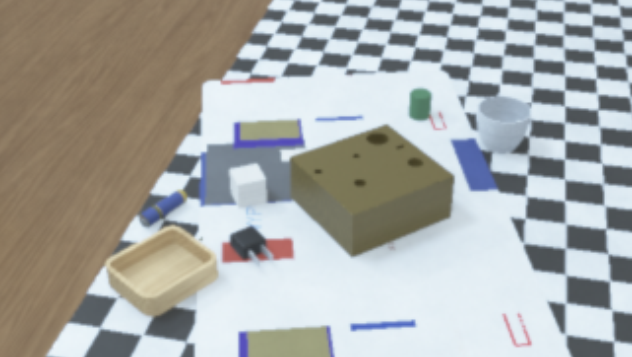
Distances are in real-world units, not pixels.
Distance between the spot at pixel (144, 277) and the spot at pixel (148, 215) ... 8 centimeters
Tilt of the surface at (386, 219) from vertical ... 0 degrees
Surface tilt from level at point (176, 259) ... 1 degree
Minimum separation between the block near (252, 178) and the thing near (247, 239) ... 5 centimeters
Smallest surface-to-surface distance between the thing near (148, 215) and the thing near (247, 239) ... 8 centimeters
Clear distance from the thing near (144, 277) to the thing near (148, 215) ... 3 centimeters
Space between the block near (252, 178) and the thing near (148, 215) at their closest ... 4 centimeters
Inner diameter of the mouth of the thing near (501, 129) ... 5 centimeters
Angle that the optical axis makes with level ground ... 35 degrees
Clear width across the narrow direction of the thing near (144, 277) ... 6 centimeters
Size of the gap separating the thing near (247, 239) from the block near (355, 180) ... 6 centimeters
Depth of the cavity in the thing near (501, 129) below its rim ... 4 centimeters
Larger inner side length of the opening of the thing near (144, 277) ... 7 centimeters
